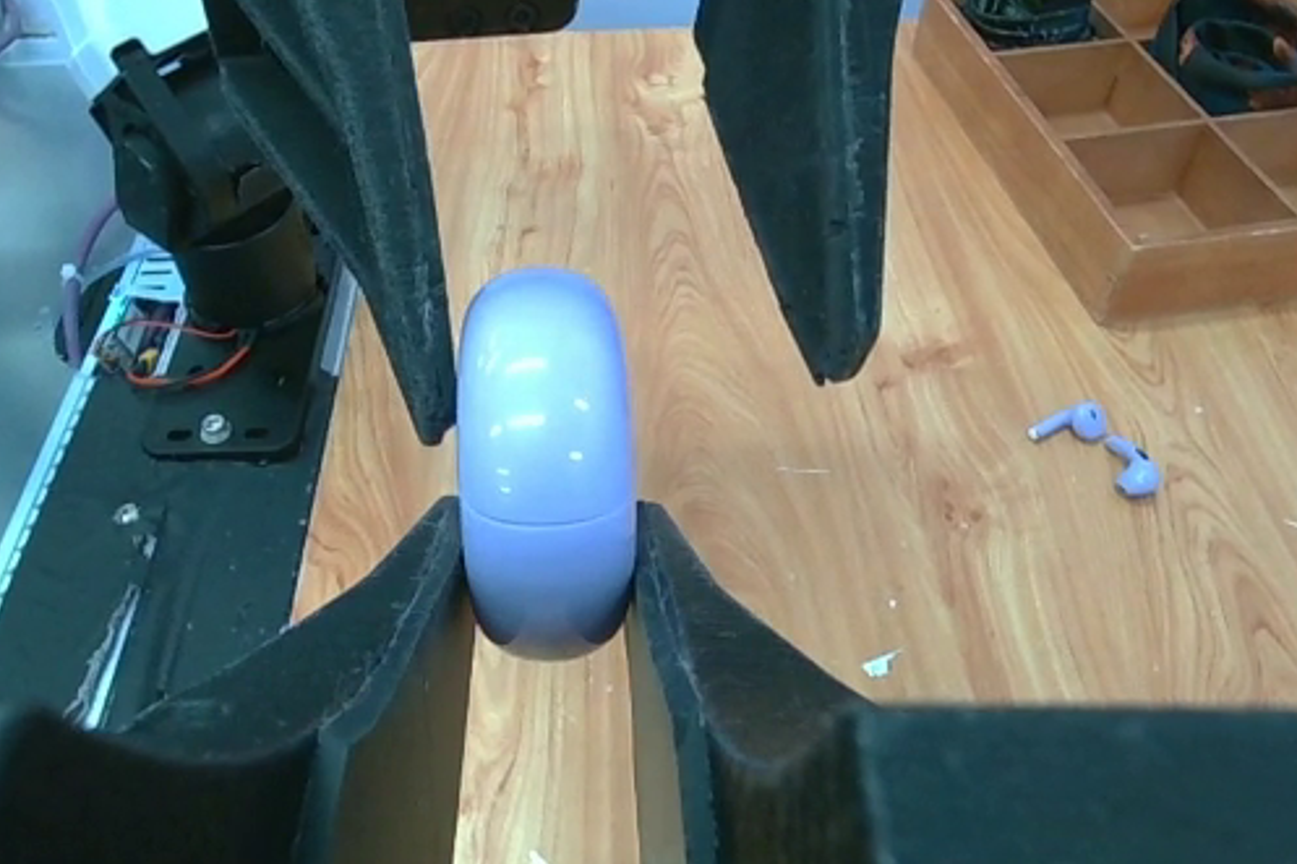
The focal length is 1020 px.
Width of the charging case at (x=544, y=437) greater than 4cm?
Nope.
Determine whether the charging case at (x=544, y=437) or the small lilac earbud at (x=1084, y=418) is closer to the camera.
The charging case.
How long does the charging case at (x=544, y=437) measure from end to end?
4.6cm.
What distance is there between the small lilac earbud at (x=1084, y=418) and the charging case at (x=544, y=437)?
39.8cm.
